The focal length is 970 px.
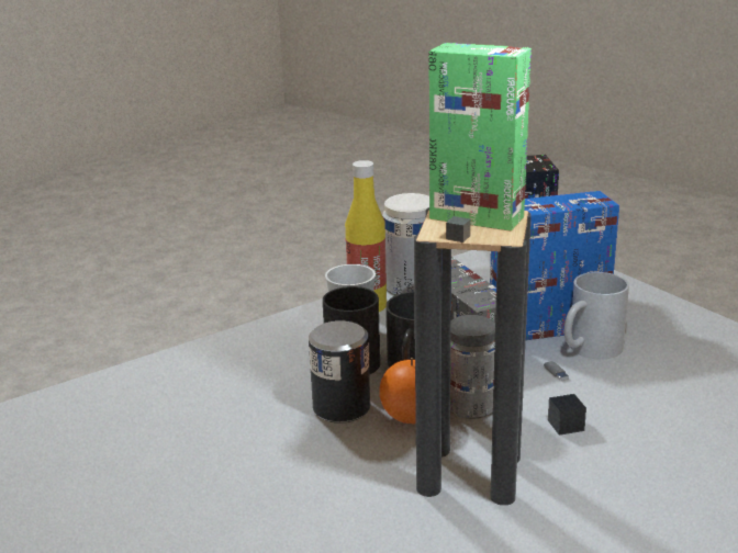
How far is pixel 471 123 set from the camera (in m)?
0.94

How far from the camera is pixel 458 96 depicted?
0.93 m

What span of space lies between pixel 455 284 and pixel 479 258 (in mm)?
307

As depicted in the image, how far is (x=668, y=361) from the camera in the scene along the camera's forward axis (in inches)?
52.25

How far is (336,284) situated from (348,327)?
163 mm

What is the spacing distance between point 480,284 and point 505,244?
0.42 meters

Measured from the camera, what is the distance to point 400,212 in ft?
4.82

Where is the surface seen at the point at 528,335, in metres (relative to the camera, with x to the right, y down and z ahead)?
(0.227, 0.084, 1.387)

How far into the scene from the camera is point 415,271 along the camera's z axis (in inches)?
38.05

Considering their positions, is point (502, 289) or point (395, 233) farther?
point (395, 233)

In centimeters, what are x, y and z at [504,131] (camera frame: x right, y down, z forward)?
(12.9, -13.8, 92.4)

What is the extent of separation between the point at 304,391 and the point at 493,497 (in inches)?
12.80

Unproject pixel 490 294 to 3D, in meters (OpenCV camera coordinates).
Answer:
(0.166, 0.025, 1.328)

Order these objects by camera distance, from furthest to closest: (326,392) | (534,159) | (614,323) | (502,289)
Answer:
(534,159), (614,323), (326,392), (502,289)

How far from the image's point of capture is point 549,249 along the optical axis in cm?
133.6

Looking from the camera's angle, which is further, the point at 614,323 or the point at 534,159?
the point at 534,159

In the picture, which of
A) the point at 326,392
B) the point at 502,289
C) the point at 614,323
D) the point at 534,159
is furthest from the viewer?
the point at 534,159

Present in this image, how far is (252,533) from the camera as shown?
3.358 feet

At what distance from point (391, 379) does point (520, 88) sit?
1.375 ft

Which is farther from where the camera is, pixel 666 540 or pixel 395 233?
pixel 395 233

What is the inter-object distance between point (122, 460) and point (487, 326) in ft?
1.54

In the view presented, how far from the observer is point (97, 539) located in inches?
40.18

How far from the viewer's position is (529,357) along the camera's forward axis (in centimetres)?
134.7
